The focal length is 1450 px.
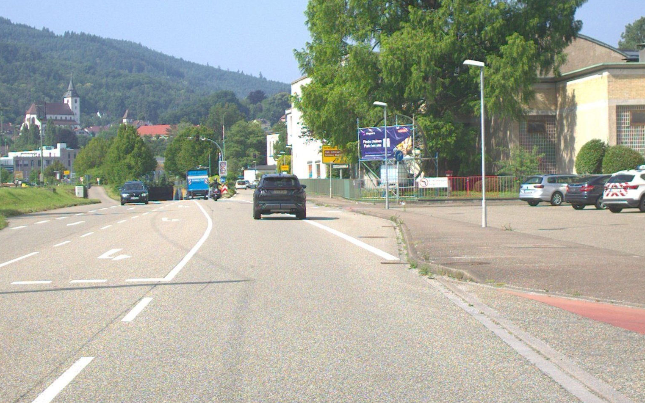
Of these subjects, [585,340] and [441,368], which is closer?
[441,368]

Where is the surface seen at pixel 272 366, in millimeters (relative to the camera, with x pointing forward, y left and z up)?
(11756, 408, -1328)

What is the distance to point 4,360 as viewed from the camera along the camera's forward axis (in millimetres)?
12092

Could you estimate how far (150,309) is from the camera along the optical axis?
16.9 meters

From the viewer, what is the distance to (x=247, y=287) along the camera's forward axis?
1989cm

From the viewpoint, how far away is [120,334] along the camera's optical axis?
14.3 metres

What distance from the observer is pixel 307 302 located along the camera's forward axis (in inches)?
697

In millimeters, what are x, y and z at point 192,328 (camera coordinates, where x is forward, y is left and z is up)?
(14706, 1325, -1276)

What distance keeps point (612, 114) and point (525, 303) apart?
6195 cm

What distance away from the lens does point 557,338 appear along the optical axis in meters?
13.7

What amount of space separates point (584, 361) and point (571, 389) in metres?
1.49

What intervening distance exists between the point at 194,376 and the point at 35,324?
14.7ft

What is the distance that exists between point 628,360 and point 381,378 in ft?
7.21

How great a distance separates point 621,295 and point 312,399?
866 cm

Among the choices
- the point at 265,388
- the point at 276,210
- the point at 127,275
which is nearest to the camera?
the point at 265,388

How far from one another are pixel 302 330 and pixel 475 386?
3946mm

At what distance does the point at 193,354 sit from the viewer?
495 inches

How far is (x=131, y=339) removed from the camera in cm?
1371

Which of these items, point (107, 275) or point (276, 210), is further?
point (276, 210)

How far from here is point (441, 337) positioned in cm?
1392

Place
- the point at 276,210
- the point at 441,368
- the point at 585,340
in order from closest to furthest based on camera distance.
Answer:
1. the point at 441,368
2. the point at 585,340
3. the point at 276,210

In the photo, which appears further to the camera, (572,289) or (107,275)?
(107,275)

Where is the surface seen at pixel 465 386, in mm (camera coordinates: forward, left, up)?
(10878, -1066, -1371)
